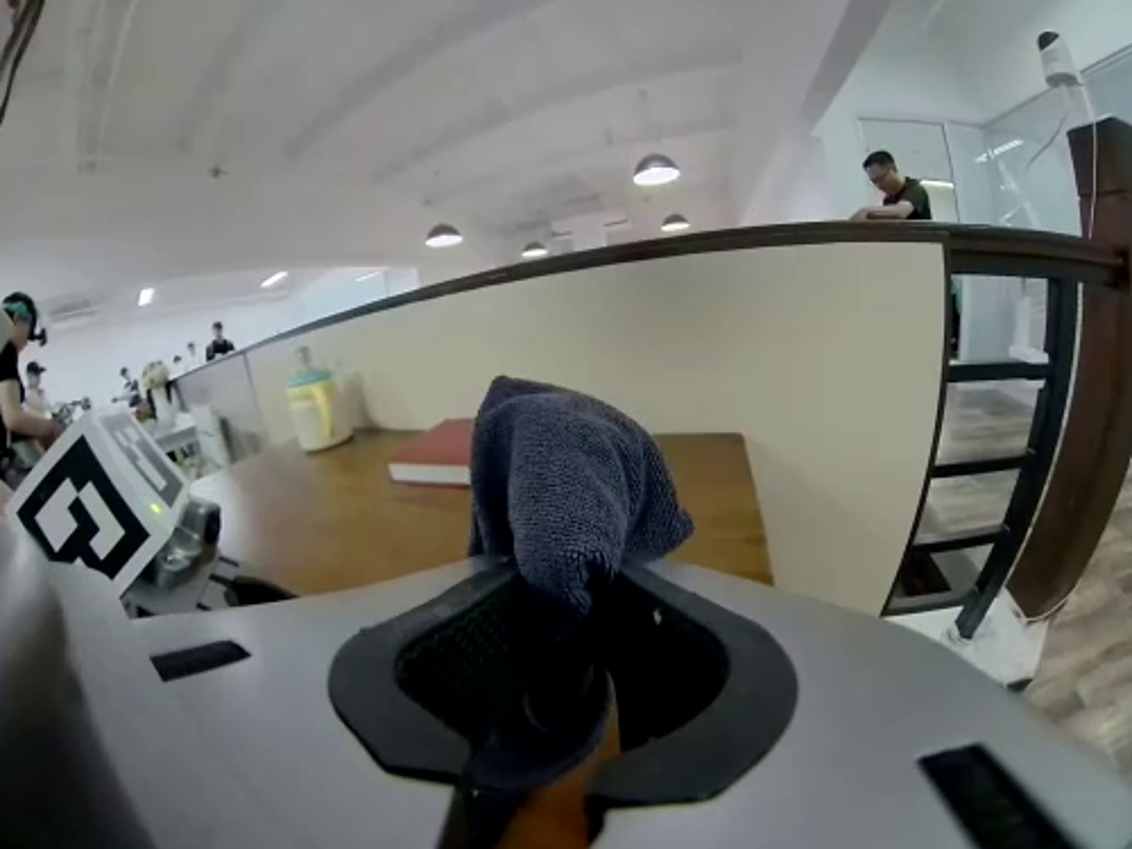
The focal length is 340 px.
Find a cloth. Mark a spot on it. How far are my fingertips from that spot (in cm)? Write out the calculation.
Where the fingertips would meet: at (547, 547), depth ≈ 10.7 cm
Cloth: at (576, 492), depth ≈ 9.4 cm
Ahead = object depth - fingertip depth = 9.4 - 10.7 = -1.3 cm
Right of the fingertips ≈ 0.9 cm
Down from the fingertips ≈ -2.3 cm
Distance = √(ahead² + right² + down²) = √((-1.3)² + 0.9² + (-2.3)²) = 2.8 cm
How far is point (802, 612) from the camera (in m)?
0.06
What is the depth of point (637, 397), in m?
0.48
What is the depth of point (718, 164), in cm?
433.7
